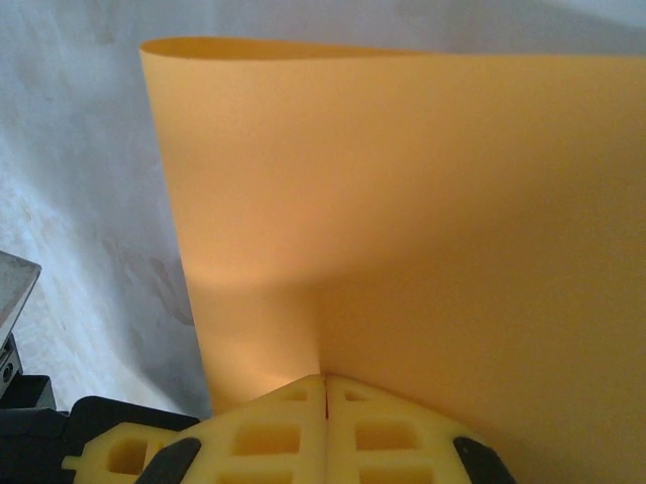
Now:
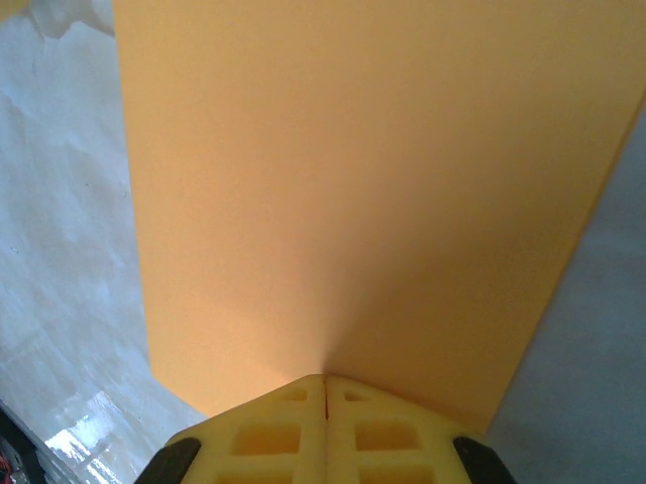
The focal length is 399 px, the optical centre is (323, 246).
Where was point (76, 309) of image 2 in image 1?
hidden
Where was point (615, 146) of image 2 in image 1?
out of view
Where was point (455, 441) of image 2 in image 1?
on the gripper
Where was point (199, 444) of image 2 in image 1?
on the gripper
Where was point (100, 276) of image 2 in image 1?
hidden
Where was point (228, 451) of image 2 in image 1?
on the gripper
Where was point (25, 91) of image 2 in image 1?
[146, 328]
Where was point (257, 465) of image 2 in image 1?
on the gripper
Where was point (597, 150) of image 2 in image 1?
out of view
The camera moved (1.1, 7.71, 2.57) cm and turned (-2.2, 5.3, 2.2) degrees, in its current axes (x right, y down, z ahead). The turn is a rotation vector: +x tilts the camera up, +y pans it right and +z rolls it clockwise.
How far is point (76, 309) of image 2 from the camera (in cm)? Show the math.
Same point in image 1: hidden, so can't triangulate
Depth ≈ 16.1 cm
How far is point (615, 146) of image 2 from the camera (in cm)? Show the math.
Same point in image 1: out of view, so can't triangulate
Depth ≈ 4.8 cm
